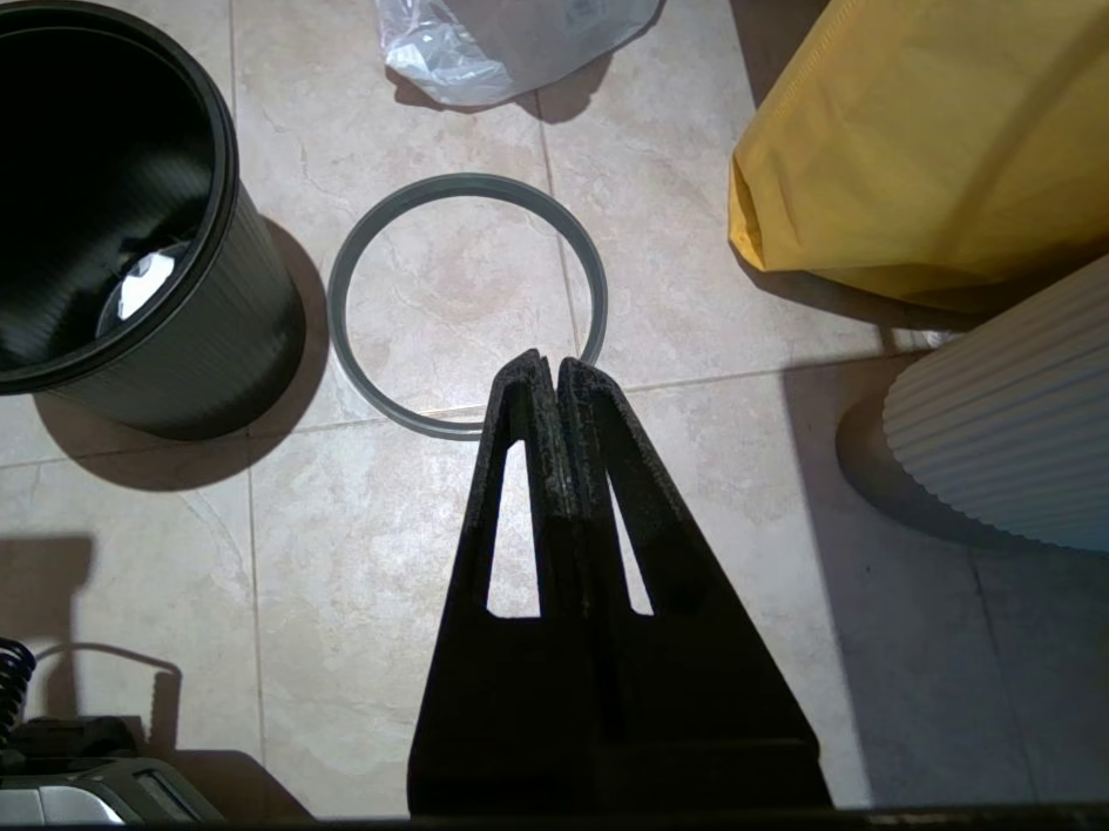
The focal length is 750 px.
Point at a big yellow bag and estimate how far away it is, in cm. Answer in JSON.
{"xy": [999, 122], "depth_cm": 43.5}
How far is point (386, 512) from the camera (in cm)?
65.6
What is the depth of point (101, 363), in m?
0.418
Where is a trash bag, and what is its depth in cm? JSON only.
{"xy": [482, 42], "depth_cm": 70.5}
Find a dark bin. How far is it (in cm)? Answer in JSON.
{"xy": [24, 160], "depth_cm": 55.3}
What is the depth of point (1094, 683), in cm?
62.6
